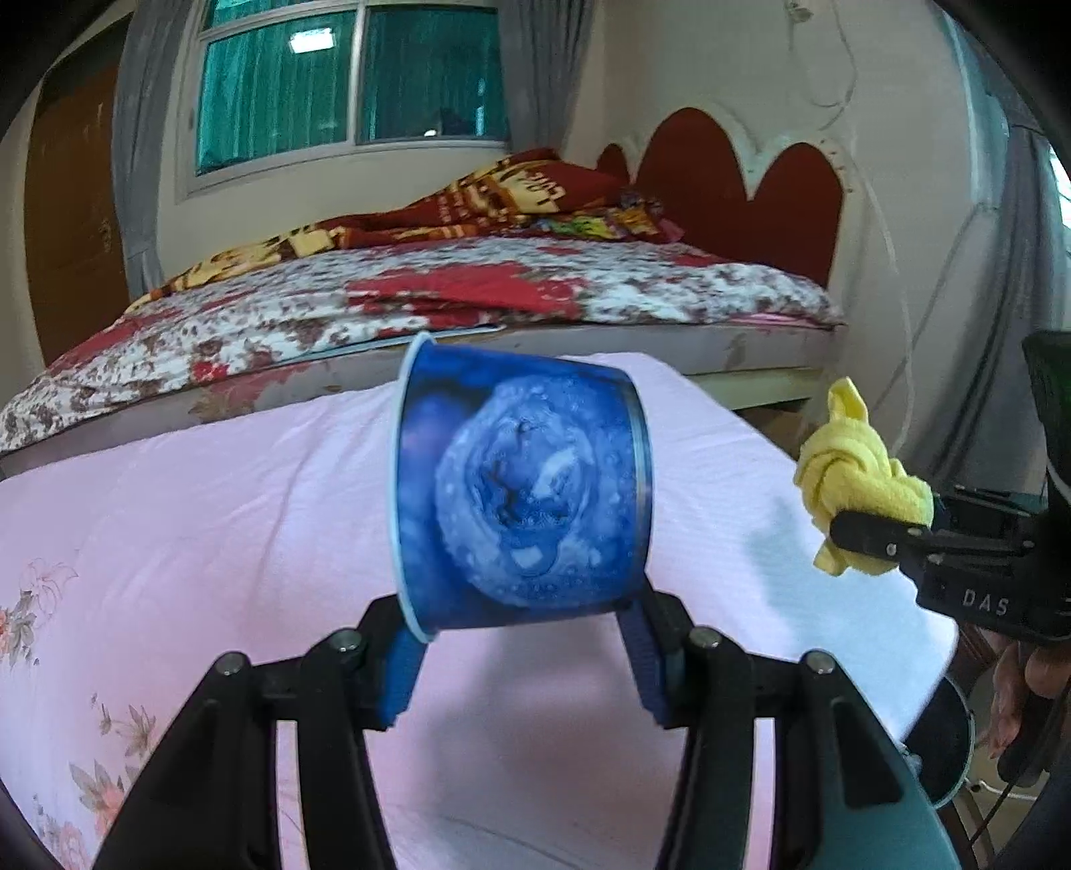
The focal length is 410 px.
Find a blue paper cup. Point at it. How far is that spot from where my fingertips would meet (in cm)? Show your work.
Where the fingertips would meet: pixel (523, 563), depth: about 13.1 cm
Blue paper cup: pixel (519, 460), depth: about 7.8 cm
Ahead = object depth - fingertip depth = 7.8 - 13.1 = -5.3 cm
Right of the fingertips: about -0.1 cm
Down from the fingertips: about -3.4 cm
Straight-line distance = sqrt(ahead^2 + right^2 + down^2) = sqrt((-5.3)^2 + (-0.1)^2 + (-3.4)^2) = 6.3 cm
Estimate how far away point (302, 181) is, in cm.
130.3
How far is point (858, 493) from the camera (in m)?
0.137
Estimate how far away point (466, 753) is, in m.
0.158
